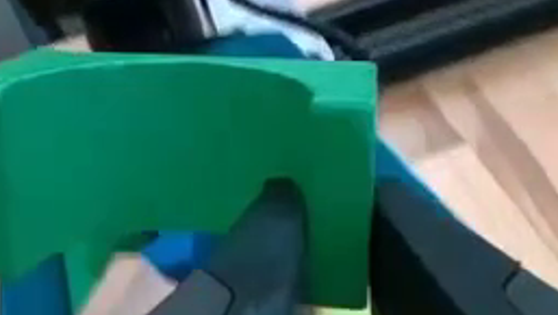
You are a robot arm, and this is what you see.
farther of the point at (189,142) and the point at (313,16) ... The point at (313,16).
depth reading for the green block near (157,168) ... 0.117 m.
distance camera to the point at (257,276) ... 0.074 m.
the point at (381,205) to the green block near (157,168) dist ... 0.040 m.
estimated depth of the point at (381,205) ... 0.097 m.
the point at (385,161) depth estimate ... 0.224 m.
